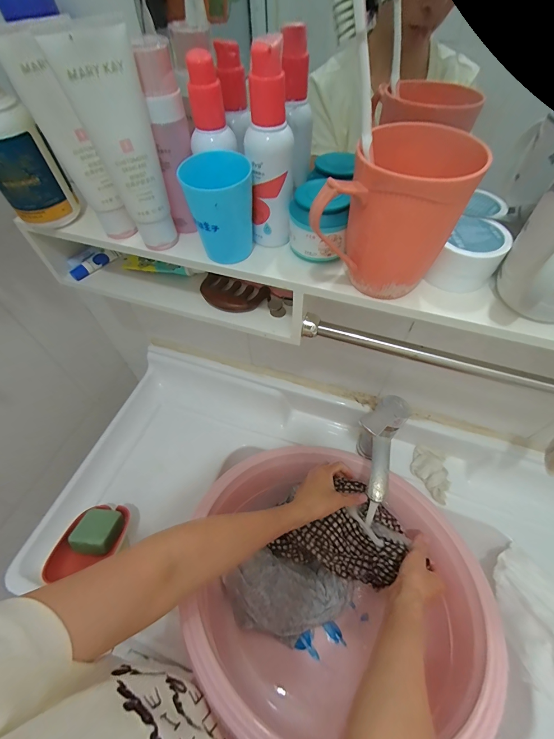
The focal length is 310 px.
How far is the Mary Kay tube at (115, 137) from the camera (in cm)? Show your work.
Endpoints: (55, 27), (172, 247)
True size ≈ 22.4 cm
Apparent size = √((172 − 55)² + (247 − 27)²) = 249 px
Depth = focal length × true size ÷ apparent size = 310 × 22.4 ÷ 249 = 27.9 cm
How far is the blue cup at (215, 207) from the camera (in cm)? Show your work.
Endpoints: (214, 150), (217, 263)
True size ≈ 10.8 cm
Apparent size = √((217 − 214)² + (263 − 150)²) = 113 px
Depth = focal length × true size ÷ apparent size = 310 × 10.8 ÷ 113 = 29.6 cm
